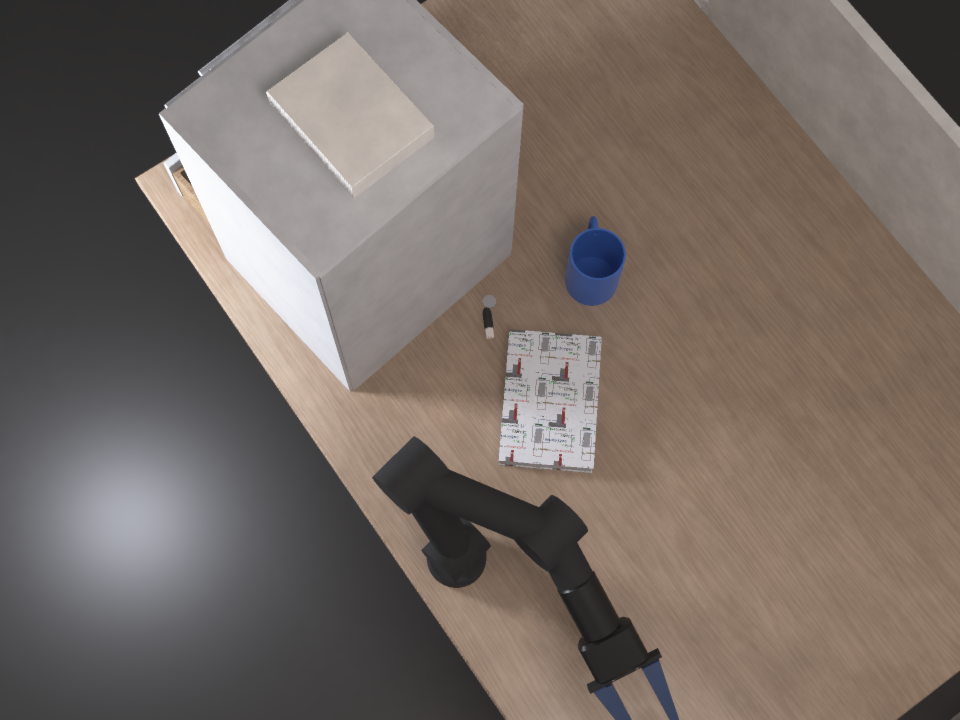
When you look at this photo, can you tell me which of the two, the spot at x=881, y=41 or the box near x=351, y=114, is positioned farther away from the camera that took it? Return JSON.
Answer: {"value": "spot at x=881, y=41"}
Order the spot at x=274, y=105 and the book near x=550, y=401 by distance to the camera: which is closest? Return JSON.
Answer: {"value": "spot at x=274, y=105"}
If you measured straight from the plug near x=488, y=323 to the mug near x=594, y=262 with a ruler, what would you get? [cm] Return JSON.
Answer: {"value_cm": 19}
